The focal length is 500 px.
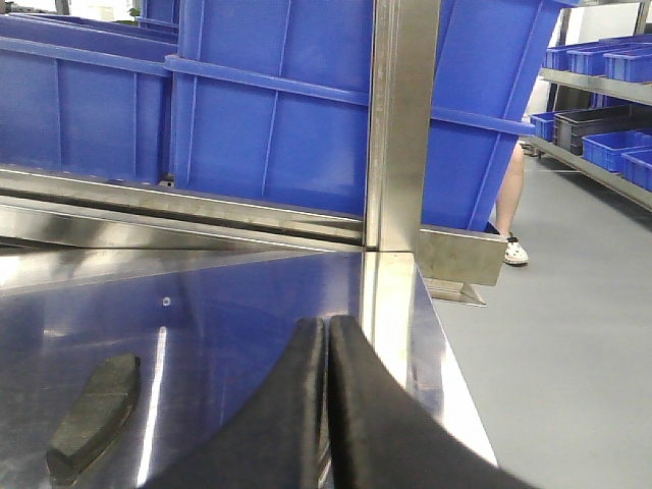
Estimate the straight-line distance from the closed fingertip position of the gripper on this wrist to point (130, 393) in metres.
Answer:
0.287

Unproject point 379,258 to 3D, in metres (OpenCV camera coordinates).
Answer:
(0.065, 0.038, 0.613)

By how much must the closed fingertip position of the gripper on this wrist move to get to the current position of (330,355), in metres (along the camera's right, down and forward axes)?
(0.001, -0.004, -0.018)

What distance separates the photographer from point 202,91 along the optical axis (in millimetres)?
644

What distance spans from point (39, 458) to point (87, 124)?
49.9cm

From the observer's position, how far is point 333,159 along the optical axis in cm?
68.5

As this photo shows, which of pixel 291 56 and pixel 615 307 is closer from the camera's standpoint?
pixel 291 56

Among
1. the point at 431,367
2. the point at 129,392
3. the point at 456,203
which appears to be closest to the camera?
the point at 129,392

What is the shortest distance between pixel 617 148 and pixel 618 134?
3.74 inches

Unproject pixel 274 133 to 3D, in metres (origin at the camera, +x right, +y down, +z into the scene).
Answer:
(-0.069, -0.124, 0.668)

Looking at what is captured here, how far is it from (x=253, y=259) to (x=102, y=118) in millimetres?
300

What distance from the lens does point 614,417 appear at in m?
1.620

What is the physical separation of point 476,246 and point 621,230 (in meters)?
2.808

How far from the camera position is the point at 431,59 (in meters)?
0.555

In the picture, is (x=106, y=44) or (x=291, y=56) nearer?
(x=291, y=56)

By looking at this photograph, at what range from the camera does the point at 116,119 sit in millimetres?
690

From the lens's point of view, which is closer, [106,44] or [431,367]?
[431,367]

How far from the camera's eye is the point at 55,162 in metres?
0.712

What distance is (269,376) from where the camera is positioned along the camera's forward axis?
90mm

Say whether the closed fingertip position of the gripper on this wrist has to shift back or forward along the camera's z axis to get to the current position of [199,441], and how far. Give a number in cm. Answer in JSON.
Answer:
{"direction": "forward", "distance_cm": 20.9}

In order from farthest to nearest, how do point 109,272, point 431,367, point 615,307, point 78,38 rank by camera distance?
point 615,307
point 78,38
point 109,272
point 431,367

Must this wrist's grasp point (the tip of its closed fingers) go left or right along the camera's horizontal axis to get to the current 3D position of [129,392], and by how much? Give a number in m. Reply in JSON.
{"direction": "left", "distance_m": 0.139}

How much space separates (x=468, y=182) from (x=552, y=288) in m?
1.911

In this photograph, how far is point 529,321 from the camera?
2122mm

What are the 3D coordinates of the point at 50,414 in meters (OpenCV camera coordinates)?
(-0.188, 0.128, 0.344)

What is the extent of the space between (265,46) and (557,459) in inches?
56.11

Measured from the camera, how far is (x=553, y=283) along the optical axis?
7.943ft
